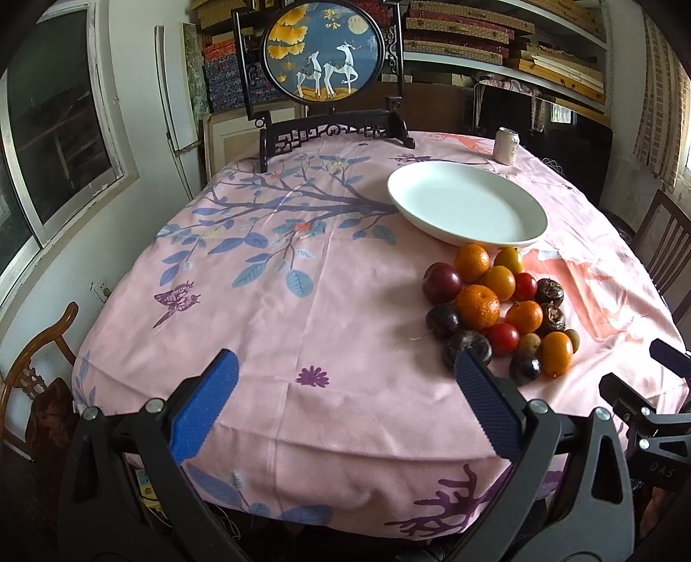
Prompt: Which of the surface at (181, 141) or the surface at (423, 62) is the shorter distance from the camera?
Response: The surface at (423, 62).

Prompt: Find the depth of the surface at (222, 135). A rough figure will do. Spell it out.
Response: One thousand two hundred sixty-nine millimetres.

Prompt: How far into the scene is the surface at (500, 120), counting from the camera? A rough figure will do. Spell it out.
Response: Two thousand three hundred twenty millimetres.

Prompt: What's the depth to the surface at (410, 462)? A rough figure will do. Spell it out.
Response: One hundred thirty-seven millimetres.

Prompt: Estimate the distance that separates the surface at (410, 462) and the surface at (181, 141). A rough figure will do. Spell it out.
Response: One thousand six hundred seventy-two millimetres.

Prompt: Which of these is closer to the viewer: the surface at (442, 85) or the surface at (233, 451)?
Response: The surface at (233, 451).

